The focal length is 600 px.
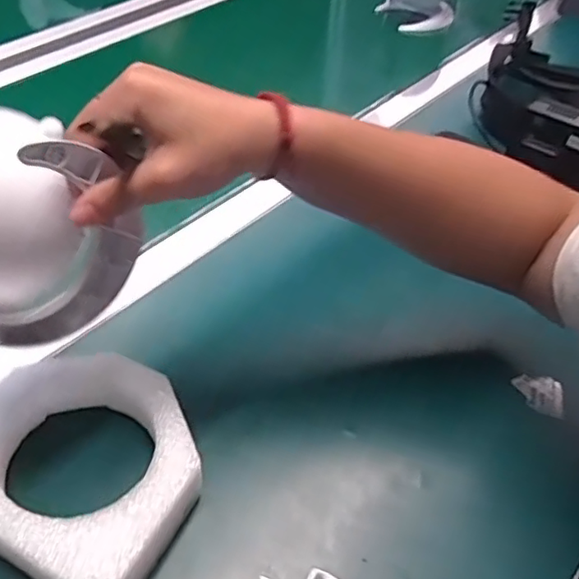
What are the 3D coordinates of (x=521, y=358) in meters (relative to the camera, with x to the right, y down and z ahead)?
(0.167, 0.051, 0.474)

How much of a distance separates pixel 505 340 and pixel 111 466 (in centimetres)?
30.1

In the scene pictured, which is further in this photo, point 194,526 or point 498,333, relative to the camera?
point 498,333

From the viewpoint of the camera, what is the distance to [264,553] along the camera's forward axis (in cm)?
35.1

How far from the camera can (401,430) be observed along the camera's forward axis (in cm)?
42.9

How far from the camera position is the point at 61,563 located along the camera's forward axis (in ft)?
0.97

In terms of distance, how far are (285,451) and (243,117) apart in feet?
0.72

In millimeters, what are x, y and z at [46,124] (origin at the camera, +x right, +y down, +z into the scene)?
(-146, -99, 347)

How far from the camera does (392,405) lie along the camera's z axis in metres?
0.45

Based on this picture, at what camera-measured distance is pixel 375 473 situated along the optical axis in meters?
0.40

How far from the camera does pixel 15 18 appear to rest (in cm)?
119.7

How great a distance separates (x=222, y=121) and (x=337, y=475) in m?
0.23

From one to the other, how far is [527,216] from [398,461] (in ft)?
0.56

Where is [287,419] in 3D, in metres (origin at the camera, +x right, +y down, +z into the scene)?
(-0.003, 0.093, 0.432)

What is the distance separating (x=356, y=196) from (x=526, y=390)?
0.20 metres

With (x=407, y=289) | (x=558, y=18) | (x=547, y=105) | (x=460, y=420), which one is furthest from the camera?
(x=558, y=18)

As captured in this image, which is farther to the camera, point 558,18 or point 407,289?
point 558,18

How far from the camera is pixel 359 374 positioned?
46.4 centimetres

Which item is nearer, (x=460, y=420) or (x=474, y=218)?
(x=474, y=218)

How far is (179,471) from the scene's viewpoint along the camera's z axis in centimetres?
34.4

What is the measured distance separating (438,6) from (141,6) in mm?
466

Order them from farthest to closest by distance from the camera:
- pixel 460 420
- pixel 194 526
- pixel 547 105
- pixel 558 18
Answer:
pixel 558 18 > pixel 547 105 > pixel 460 420 > pixel 194 526

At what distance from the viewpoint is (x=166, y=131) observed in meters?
0.30
